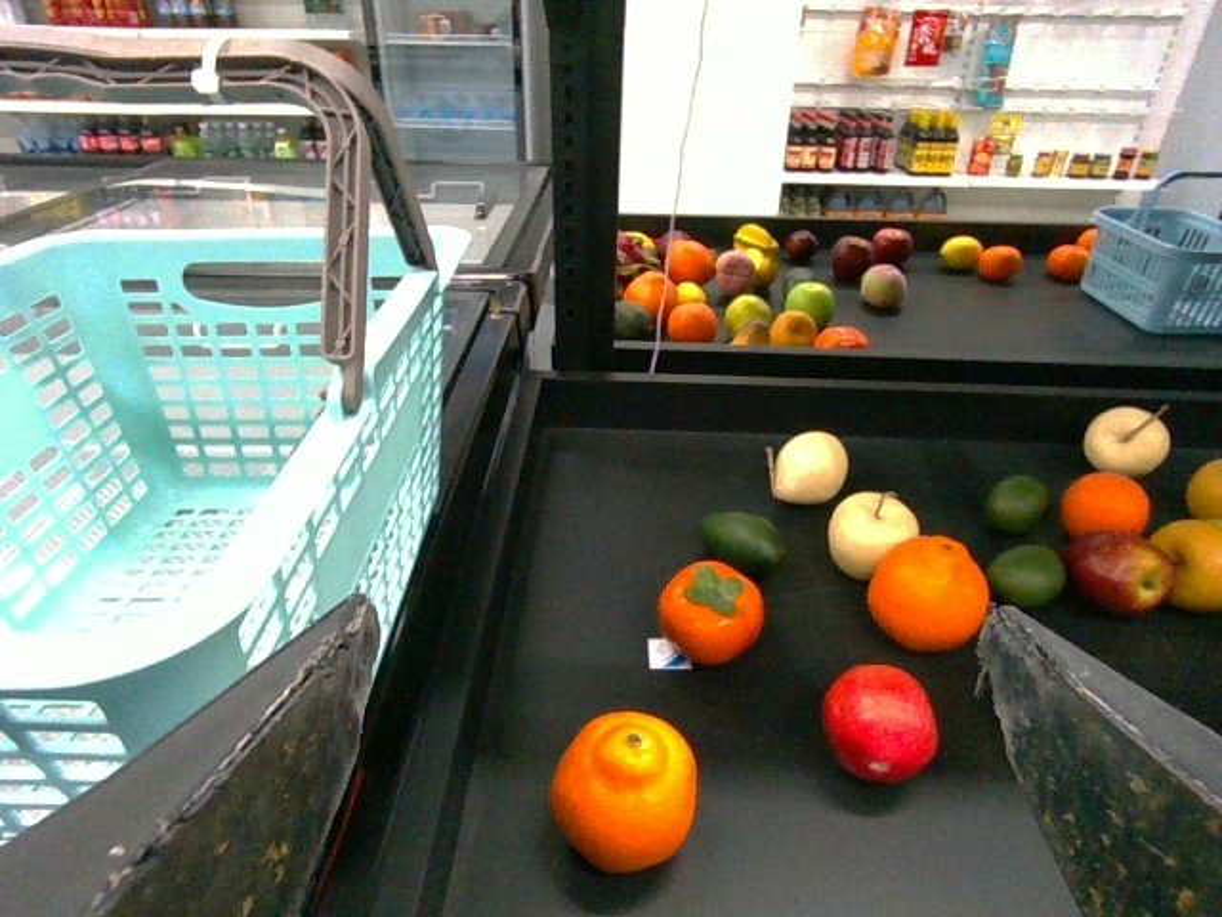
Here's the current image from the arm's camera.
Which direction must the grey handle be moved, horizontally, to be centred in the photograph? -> right
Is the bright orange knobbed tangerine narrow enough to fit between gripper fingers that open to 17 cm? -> yes
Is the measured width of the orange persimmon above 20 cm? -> no
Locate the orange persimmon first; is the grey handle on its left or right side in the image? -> left
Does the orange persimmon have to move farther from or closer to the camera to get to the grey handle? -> closer
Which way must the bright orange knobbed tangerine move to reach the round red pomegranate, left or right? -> right
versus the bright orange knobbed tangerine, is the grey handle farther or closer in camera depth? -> closer
